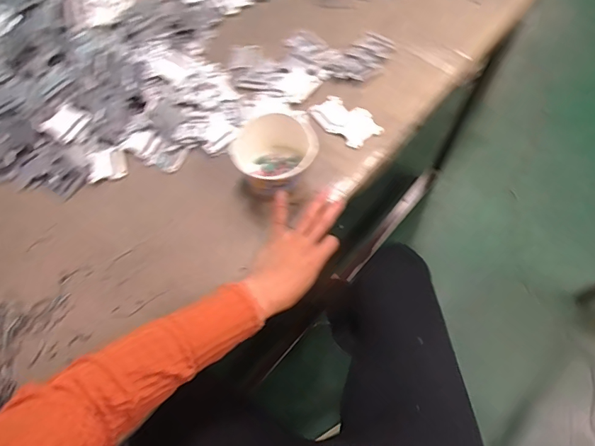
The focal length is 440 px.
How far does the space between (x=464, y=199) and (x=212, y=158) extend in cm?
108.0

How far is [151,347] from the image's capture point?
40.9 cm

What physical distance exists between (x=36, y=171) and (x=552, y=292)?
132.8 centimetres

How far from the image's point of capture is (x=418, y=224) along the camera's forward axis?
1.419 meters

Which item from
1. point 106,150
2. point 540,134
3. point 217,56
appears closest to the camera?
point 106,150

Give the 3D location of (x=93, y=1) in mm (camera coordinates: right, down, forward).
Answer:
(-298, -323, 638)

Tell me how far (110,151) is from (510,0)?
669 millimetres

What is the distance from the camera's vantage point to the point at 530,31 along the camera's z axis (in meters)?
1.701

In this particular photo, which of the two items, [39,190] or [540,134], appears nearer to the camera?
[39,190]

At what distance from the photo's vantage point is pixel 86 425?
0.357 meters

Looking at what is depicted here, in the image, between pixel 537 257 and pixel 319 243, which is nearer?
pixel 319 243

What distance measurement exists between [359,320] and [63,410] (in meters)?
0.389

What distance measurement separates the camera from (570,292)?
4.194ft

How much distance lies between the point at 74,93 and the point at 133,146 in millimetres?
114

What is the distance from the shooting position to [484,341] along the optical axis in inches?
48.82

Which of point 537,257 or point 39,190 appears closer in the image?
point 39,190

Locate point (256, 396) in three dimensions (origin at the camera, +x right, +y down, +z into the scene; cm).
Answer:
(-10.1, 43.2, 108.6)

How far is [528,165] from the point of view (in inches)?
62.60

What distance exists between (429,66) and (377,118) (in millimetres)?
132

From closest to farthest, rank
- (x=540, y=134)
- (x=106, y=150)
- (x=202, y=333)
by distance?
(x=202, y=333), (x=106, y=150), (x=540, y=134)

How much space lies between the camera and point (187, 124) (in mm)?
595

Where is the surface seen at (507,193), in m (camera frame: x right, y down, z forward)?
(0.693, -0.097, 1.444)

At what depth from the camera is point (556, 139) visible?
1667 millimetres
